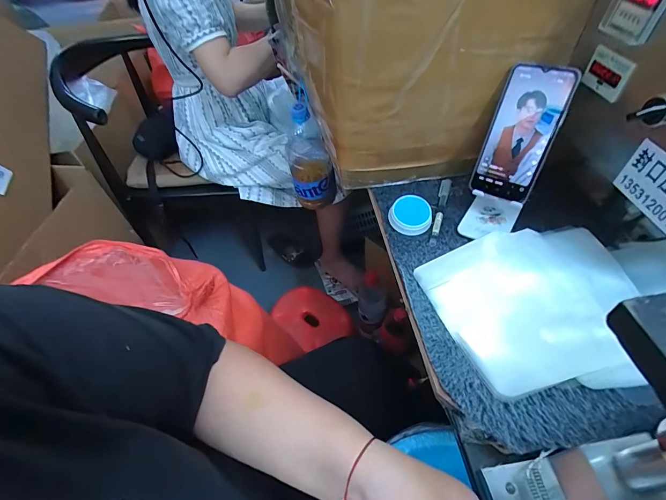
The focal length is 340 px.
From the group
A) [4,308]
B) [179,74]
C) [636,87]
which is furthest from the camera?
[179,74]

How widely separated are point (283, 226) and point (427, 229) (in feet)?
2.677

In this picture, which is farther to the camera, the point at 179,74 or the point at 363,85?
the point at 179,74

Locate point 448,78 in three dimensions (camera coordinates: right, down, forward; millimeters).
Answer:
(147, -219, 435)

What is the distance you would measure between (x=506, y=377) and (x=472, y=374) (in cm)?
3.3

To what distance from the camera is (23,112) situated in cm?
72.6

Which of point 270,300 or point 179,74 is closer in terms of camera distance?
point 179,74

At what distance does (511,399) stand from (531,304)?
11.4 cm

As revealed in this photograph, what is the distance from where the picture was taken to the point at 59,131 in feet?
2.910

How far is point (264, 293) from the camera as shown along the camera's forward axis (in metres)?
1.304

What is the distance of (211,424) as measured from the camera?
33.0cm

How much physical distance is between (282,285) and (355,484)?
1082mm

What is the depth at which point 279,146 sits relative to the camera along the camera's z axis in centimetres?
95.5

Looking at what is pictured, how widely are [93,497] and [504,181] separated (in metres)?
0.518

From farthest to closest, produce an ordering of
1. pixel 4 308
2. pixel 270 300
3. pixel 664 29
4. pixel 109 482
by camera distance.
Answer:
pixel 270 300 → pixel 664 29 → pixel 109 482 → pixel 4 308

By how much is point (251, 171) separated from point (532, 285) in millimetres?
782

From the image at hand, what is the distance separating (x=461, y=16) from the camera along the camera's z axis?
0.381 meters

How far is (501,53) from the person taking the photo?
418mm

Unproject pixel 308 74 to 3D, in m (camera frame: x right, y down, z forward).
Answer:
(-0.041, -0.293, 0.568)

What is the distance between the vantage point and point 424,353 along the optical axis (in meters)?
0.394

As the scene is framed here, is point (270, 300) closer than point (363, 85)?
No

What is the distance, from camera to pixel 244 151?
3.129ft

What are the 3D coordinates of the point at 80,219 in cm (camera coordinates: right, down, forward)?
(-70.0, -8.6, 94.4)
